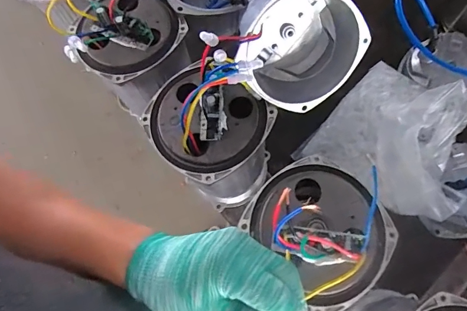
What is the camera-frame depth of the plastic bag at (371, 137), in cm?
53.9
